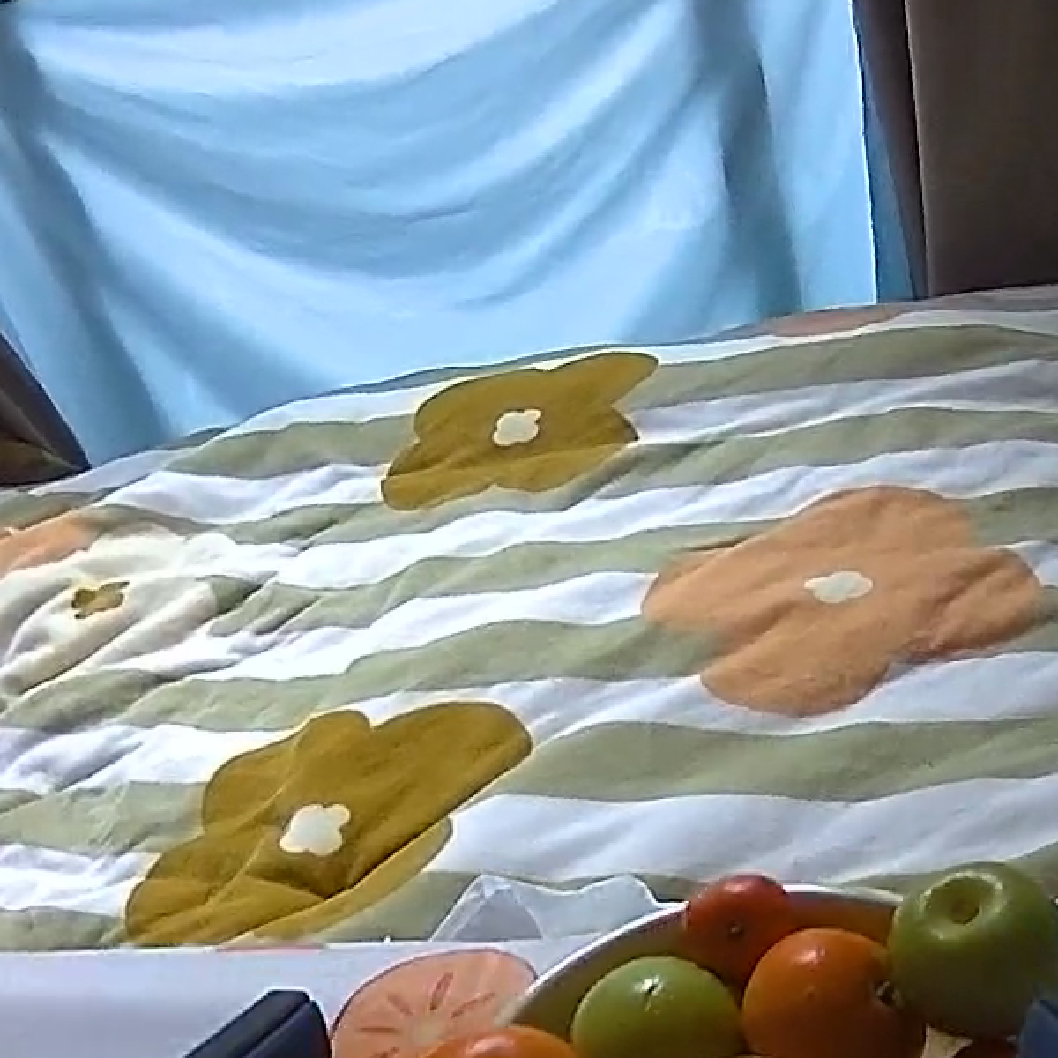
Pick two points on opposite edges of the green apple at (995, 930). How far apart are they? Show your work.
Physical size: about 5.1 cm
Edges: (913, 1010), (1041, 886)
Apparent size = sqrt((1041 - 913)^2 + (1010 - 886)^2) = 178 px
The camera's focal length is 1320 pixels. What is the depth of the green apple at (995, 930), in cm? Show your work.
Distance from the camera = focal length * physical size / apparent size = 1320 * 5.1 / 178 = 37.8 cm
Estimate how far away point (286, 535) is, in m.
1.258
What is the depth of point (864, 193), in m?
1.570
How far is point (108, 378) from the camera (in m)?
1.737
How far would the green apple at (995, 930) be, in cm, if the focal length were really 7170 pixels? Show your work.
Distance from the camera = focal length * physical size / apparent size = 7170 * 5.1 / 178 = 205.4 cm
